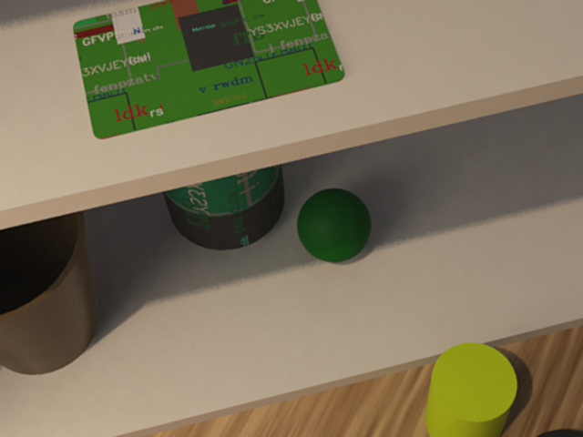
* **the surface at 33,361 camera depth:** 0.483 m
* **the card at 199,59 camera depth:** 0.333 m
* **the surface at 507,153 camera depth:** 0.560 m
